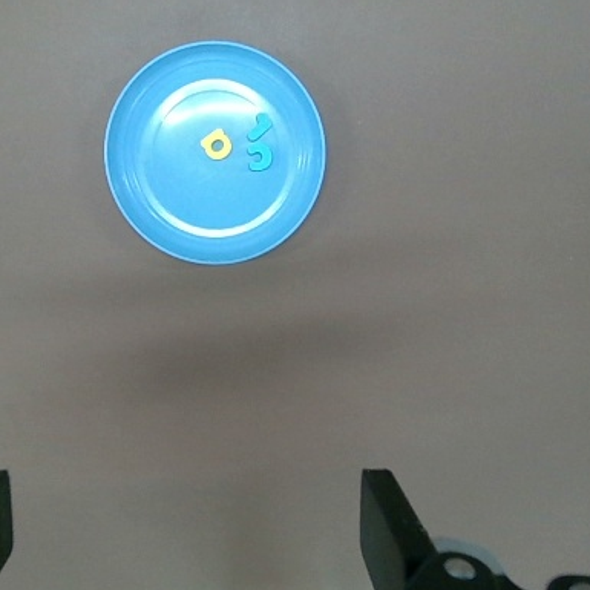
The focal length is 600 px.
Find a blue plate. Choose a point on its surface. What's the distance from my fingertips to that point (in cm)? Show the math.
Where the fingertips would meet: at (188, 482), depth ≈ 16.4 cm
Blue plate: at (215, 144), depth ≈ 54.7 cm
Forward = object depth − fingertip depth = 54.7 − 16.4 = 38.3 cm
Right of the fingertips ≈ 0.1 cm
Down from the fingertips ≈ -16.6 cm
Distance = √(forward² + right² + down²) = √(38.3² + 0.1² + (-16.6)²) = 41.7 cm
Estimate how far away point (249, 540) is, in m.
0.636
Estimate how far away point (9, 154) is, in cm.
55.5
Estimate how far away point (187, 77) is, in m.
0.533
